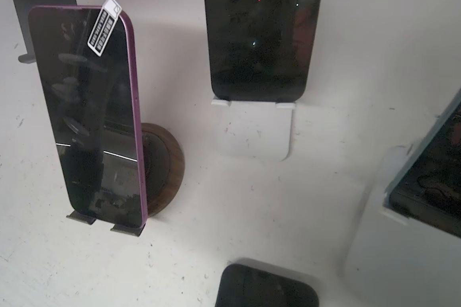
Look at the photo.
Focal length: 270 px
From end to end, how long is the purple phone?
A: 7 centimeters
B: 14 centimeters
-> B
